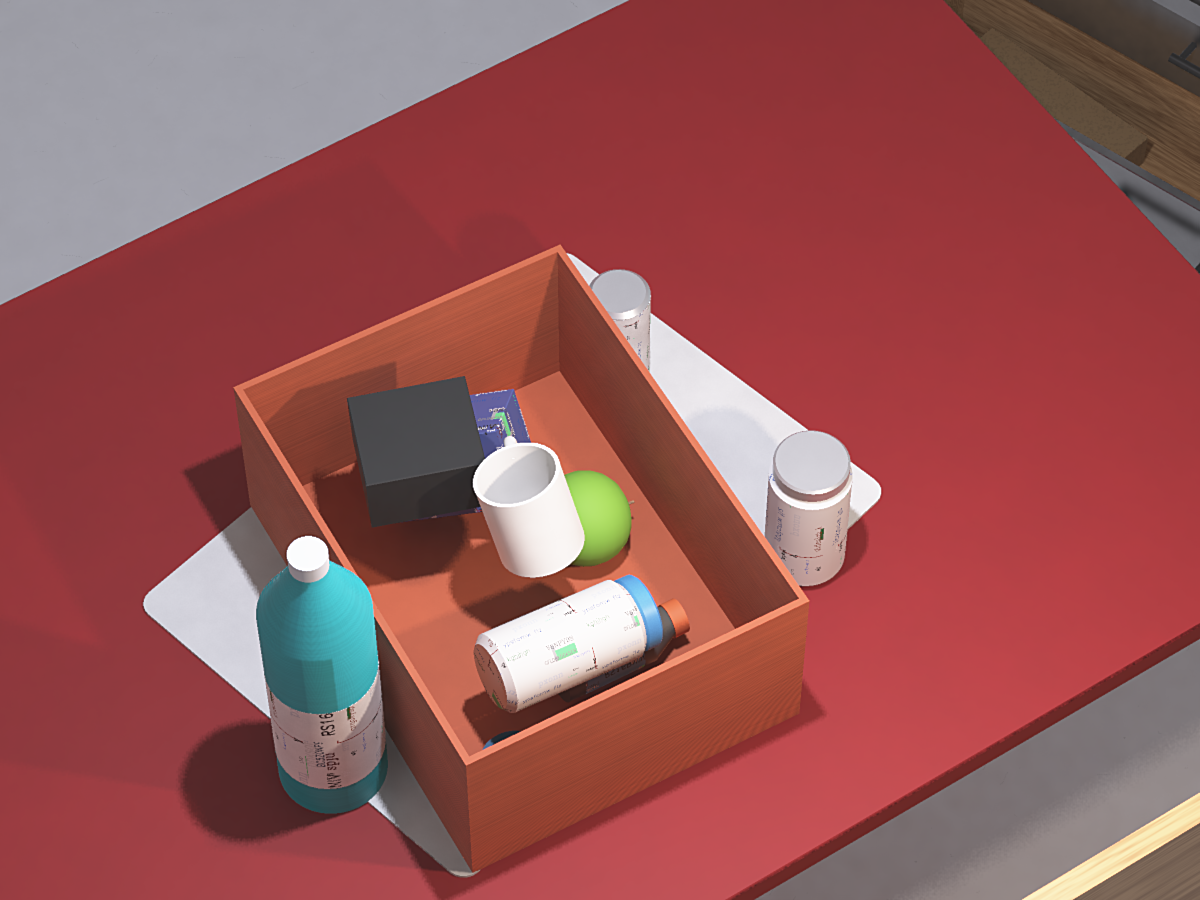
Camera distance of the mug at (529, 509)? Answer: It's roughly 2.79 m from the lens.
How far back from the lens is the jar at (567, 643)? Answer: The camera is 2.80 m from the jar at (567, 643).
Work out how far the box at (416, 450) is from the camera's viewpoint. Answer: Maybe 2.85 m.
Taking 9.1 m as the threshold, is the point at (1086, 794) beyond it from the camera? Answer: No.
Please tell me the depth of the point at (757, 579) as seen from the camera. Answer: Maybe 2.84 m.
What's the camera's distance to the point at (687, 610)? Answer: It's about 2.96 m away.
